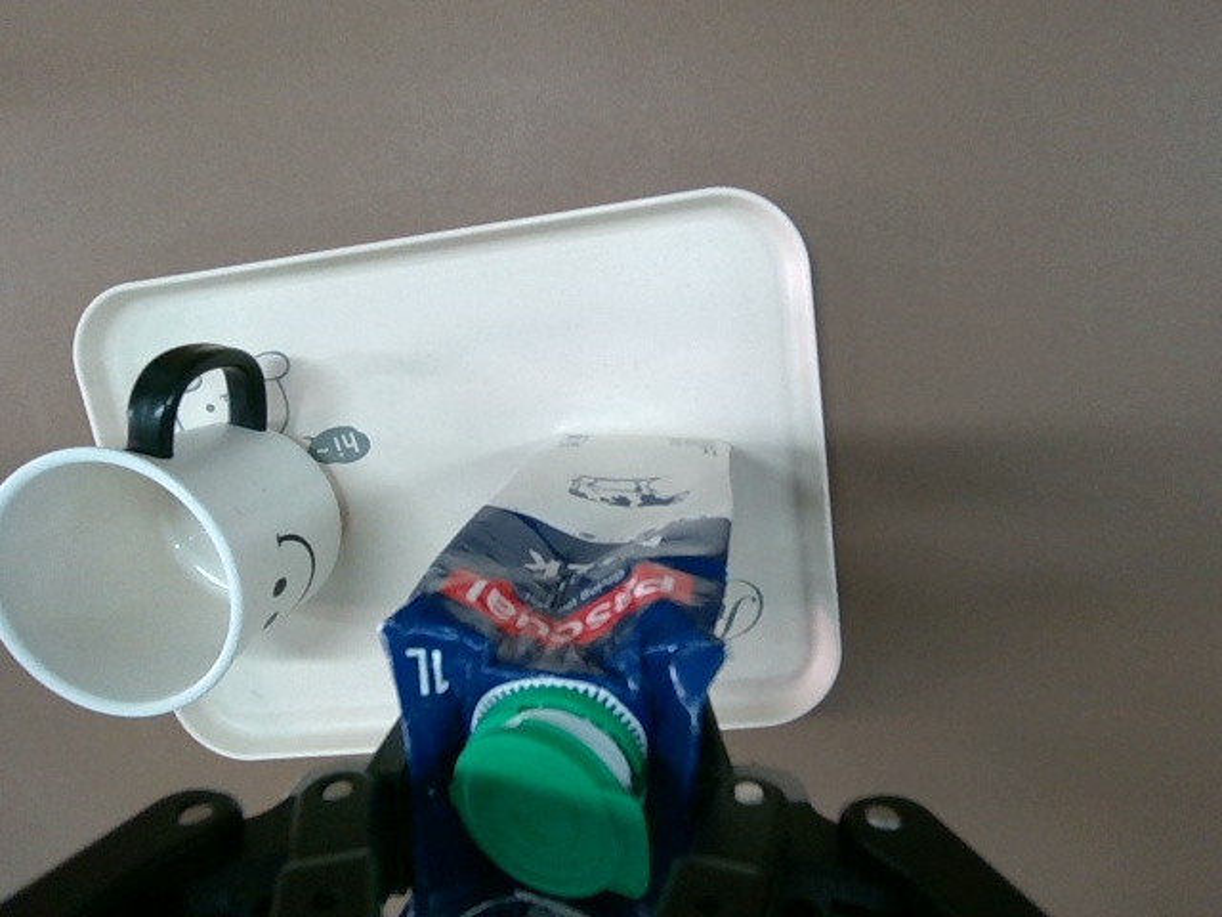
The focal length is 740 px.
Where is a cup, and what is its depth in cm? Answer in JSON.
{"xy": [155, 553], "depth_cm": 31.4}
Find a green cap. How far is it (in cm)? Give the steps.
Location: (548, 772)
Endpoints: (451, 787), (642, 787)
Apparent size = 642 - 451 = 191 px
Real size ≈ 2.9 cm
Distance = focal length * real size / apparent size = 740 * 2.9 / 191 = 11.2 cm
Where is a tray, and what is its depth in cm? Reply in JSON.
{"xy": [426, 358], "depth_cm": 30.9}
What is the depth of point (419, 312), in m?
0.305
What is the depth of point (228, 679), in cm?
35.2
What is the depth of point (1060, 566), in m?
0.301
